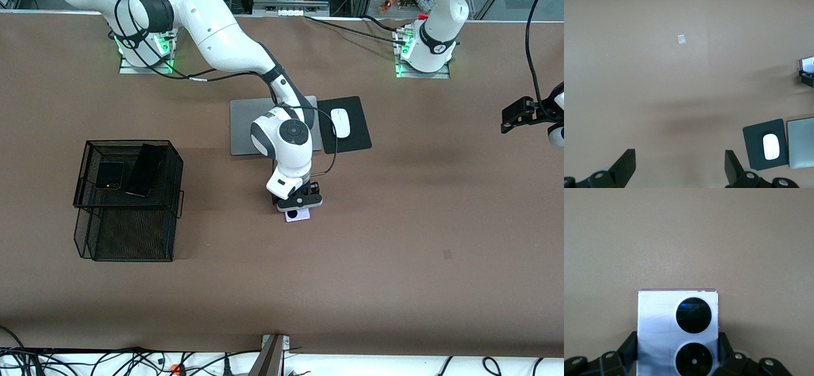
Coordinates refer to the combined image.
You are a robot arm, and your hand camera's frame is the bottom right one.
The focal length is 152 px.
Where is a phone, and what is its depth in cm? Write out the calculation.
Location: (677, 317)
Edges: (637, 332), (717, 332)
Span in the image = 717 - 637 = 80 px
Actual span ≈ 7.5 cm
Depth = focal length · actual span / span in the image = 152 · 7.5 / 80 = 14.2 cm
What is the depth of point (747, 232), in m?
0.168
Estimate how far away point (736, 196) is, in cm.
17.4
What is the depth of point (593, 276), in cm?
16.1
